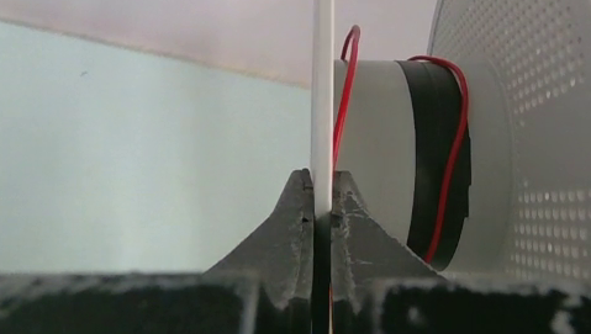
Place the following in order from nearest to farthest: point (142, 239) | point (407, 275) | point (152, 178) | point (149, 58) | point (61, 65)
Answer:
point (407, 275) < point (142, 239) < point (152, 178) < point (61, 65) < point (149, 58)

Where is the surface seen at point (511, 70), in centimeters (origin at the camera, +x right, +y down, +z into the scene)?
(6.6, -2.9, 15.6)

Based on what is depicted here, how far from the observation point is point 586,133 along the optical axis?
11.7 cm

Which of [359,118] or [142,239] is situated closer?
[359,118]

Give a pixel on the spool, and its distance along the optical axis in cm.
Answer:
(544, 68), 13.5 cm

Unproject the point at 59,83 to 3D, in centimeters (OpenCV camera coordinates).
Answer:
(-27.6, -10.0, 63.6)

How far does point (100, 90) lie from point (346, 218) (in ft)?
1.997

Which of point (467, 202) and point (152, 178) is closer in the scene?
point (467, 202)

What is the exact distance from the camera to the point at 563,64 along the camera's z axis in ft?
0.413

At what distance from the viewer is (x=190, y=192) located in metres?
0.608

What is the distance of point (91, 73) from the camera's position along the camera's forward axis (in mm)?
666

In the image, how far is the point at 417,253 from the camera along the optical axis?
0.169m

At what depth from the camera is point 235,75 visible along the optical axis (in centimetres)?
77.6

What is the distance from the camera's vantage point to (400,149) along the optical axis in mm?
164

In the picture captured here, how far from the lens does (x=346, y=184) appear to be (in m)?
0.131

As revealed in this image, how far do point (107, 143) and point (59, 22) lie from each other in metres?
0.206

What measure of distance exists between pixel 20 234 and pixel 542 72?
48.8 cm

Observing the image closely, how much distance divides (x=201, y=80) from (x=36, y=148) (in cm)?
24.5
